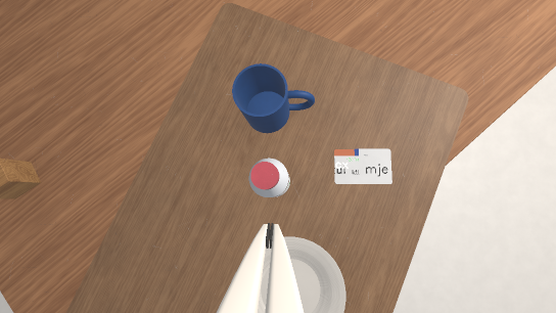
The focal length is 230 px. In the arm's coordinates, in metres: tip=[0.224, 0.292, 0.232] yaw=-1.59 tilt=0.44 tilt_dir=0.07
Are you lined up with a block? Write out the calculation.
Block: pixel (4, 179)
Where the gripper would land: (286, 208)
Gap right in the image ≈ -0.397 m
Gap up in the image ≈ 0.045 m
Image right, in the arm's axes = (cos(yaw), sin(yaw)) = (cos(-1.59), sin(-1.59)) = (-0.019, -1.000)
Image up, in the arm's axes = (-sin(yaw), cos(yaw)) = (1.000, -0.019)
Move = gap right × image right + gap up × image up = -0.397 × (-0.019, -1.000) + 0.045 × (1.000, -0.019) = (0.053, 0.396) m
Target = tip + move = (0.224, 0.292) + (0.053, 0.396) = (0.277, 0.688) m
Distance to move = √(0.053² + 0.396²) = 0.400 m
Lined up (within 0.02 m)? 0.400 ≥ 0.02, so no
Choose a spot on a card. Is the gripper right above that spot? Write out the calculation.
Card: pixel (363, 167)
Where the gripper would land: (286, 208)
Gap right in the image ≈ 0.118 m
Gap up in the image ≈ 0.060 m
Image right, in the arm's axes = (cos(yaw), sin(yaw)) = (cos(-1.59), sin(-1.59)) = (-0.019, -1.000)
Image up, in the arm's axes = (-sin(yaw), cos(yaw)) = (1.000, -0.019)
Move = gap right × image right + gap up × image up = 0.118 × (-0.019, -1.000) + 0.060 × (1.000, -0.019) = (0.058, -0.119) m
Target = tip + move = (0.224, 0.292) + (0.058, -0.119) = (0.282, 0.173) m
Distance to move = √(0.058² + (-0.119)²) = 0.132 m
Lined up (within 0.02 m)? 0.132 ≥ 0.02, so no
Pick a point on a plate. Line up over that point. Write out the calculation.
Plate: pixel (313, 289)
Where the gripper would land: (286, 208)
Gap right in the image ≈ 0.037 m
Gap up in the image ≈ -0.115 m
Image right, in the arm's axes = (cos(yaw), sin(yaw)) = (cos(-1.59), sin(-1.59)) = (-0.019, -1.000)
Image up, in the arm's axes = (-sin(yaw), cos(yaw)) = (1.000, -0.019)
Move = gap right × image right + gap up × image up = 0.037 × (-0.019, -1.000) + (-0.115) × (1.000, -0.019) = (-0.116, -0.035) m
Target = tip + move = (0.224, 0.292) + (-0.116, -0.035) = (0.108, 0.257) m
Distance to move = √((-0.116)² + (-0.035)²) = 0.121 m
Already lined up (within 0.02 m)? 0.121 ≥ 0.02, so no
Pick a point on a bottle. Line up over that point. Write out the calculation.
Bottle: pixel (269, 178)
Where the gripper would land: (286, 208)
Gap right in the image ≈ -0.013 m
Gap up in the image ≈ 0.037 m
Image right, in the arm's axes = (cos(yaw), sin(yaw)) = (cos(-1.59), sin(-1.59)) = (-0.019, -1.000)
Image up, in the arm's axes = (-sin(yaw), cos(yaw)) = (1.000, -0.019)
Move = gap right × image right + gap up × image up = -0.013 × (-0.019, -1.000) + 0.037 × (1.000, -0.019) = (0.037, 0.012) m
Target = tip + move = (0.224, 0.292) + (0.037, 0.012) = (0.261, 0.304) m
Distance to move = √(0.037² + 0.012²) = 0.039 m
Already lined up (within 0.02 m)? 0.039 ≥ 0.02, so no
